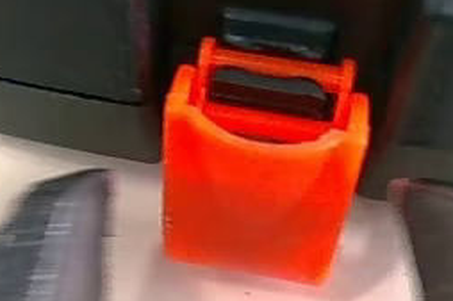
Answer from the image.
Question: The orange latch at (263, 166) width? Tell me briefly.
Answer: Side to side, the width of the orange latch at (263, 166) is about 0.028 meters.

